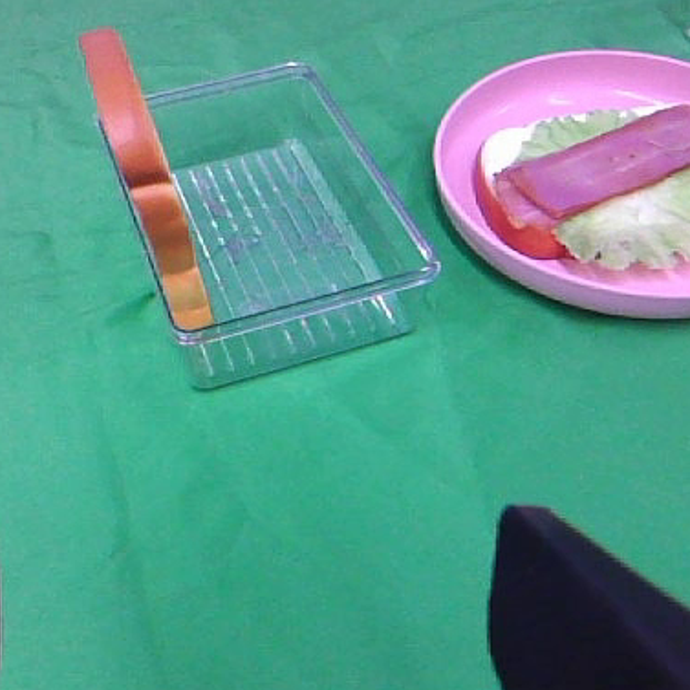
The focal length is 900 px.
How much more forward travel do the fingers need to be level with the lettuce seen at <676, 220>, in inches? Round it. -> 14 in
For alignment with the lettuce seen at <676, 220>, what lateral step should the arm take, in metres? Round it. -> 0.23 m right
